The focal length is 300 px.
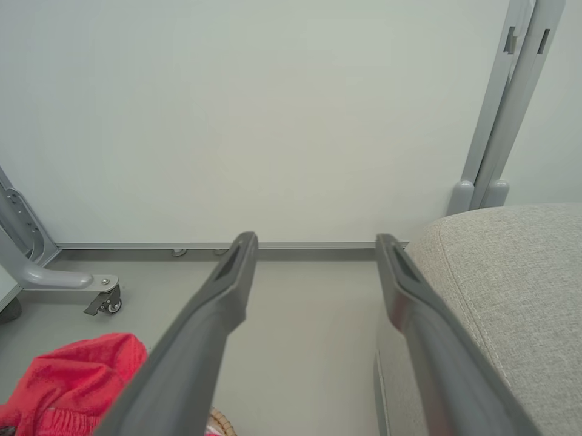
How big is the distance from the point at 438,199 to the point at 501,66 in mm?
258

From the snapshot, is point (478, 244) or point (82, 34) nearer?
point (478, 244)

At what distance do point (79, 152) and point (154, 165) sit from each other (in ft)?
0.490

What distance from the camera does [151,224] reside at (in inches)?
27.46

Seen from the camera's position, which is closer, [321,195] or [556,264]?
[556,264]

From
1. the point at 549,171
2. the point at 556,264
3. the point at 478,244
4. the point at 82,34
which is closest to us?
the point at 556,264

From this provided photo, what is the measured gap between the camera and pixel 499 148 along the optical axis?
52.7 cm

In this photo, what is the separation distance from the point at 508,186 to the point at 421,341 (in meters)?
0.642

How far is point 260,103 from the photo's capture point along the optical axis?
0.516 m

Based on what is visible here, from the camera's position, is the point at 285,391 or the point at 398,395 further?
the point at 285,391

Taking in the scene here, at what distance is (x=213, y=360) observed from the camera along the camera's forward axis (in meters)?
0.074

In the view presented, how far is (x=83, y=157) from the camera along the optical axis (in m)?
0.604

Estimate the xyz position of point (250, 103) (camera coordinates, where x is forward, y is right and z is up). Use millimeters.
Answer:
(517, -69, 198)

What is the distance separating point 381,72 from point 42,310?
2.862ft

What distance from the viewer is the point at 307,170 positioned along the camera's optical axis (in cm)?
58.5

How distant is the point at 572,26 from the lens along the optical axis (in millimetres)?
404

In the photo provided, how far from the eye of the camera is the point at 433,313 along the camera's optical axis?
7.2cm

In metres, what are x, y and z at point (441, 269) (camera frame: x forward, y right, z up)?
(0.281, 0.147, -0.050)

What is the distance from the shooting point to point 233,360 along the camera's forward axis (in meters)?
0.557

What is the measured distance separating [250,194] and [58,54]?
15.65 inches

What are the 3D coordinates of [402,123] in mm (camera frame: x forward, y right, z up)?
(517, 199, 169)

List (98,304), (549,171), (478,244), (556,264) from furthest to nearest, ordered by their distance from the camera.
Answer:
(98,304) > (549,171) > (478,244) > (556,264)

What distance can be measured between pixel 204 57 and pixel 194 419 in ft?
1.725
